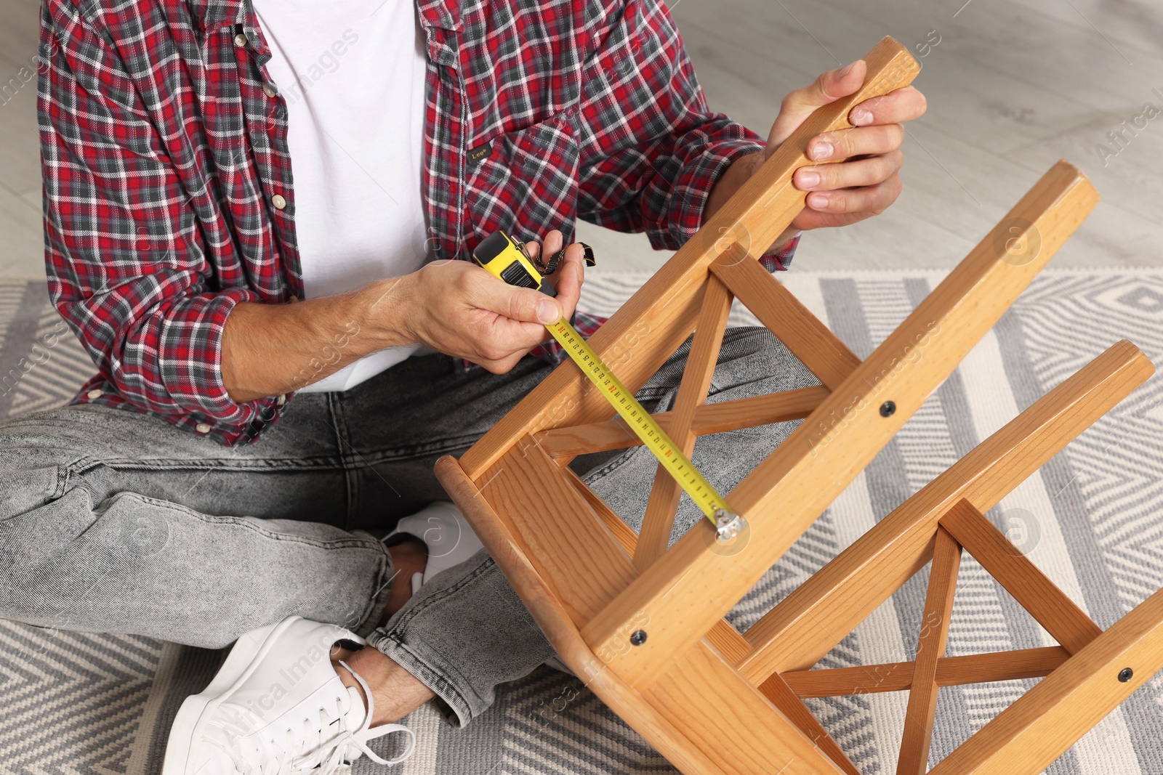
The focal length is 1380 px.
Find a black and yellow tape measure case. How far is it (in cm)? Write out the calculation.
Position in the image: (511, 263)
Opposite edges: (482, 242), (556, 295)
Apparent size = √((556 − 482)² + (295 − 242)²) = 91 px
Actual size ≈ 7.4 cm
Distance = focal length × actual size / apparent size = 1380 × 7.4 / 91 = 112.2 cm
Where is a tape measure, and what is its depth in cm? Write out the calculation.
Position in the image: (610, 385)
Opposite edges: (488, 236), (735, 536)
Apparent size = √((735 − 488)² + (536 − 236)²) = 389 px
Actual size ≈ 30.1 cm
Distance = focal length × actual size / apparent size = 1380 × 30.1 / 389 = 106.8 cm
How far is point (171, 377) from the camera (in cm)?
122.7
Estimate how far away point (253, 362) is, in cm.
122.8
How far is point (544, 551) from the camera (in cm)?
104.9
